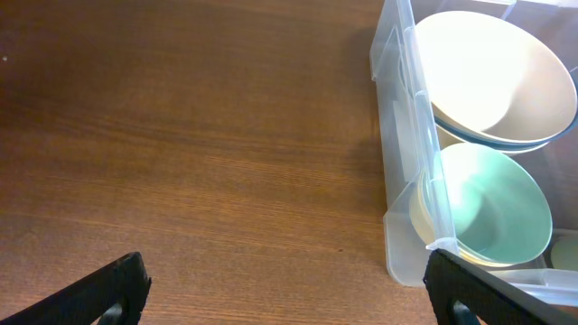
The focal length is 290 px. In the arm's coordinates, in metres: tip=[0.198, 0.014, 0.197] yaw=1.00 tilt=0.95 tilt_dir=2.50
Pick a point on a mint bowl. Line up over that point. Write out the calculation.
Mint bowl: at (497, 203)
Spot straight below the gripper: (267, 302)
Offset right in the image ≈ 0.240 m
Offset up in the image ≈ 0.096 m
Image right, in the arm's axes = (cos(yaw), sin(yaw)) = (cos(1.00), sin(1.00)) = (0.540, 0.841)
Image up, in the arm's axes = (-sin(yaw), cos(yaw)) = (-0.841, 0.540)
Move = offset right · image right + offset up · image up = 0.240 · (0.540, 0.841) + 0.096 · (-0.841, 0.540) = (0.049, 0.254) m
Target = tip + move = (0.198, 0.014) + (0.049, 0.254) = (0.247, 0.268) m
Length of the move = √(0.049² + 0.254²) = 0.259 m
Lined up to begin with (within 0.02 m)? 0.259 ≥ 0.02, so no
